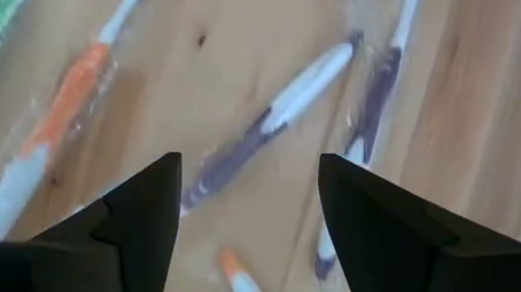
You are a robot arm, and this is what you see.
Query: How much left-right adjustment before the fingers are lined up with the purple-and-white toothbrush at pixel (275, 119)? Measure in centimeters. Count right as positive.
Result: 1.9
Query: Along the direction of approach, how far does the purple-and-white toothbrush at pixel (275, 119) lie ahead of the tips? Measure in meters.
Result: 0.070
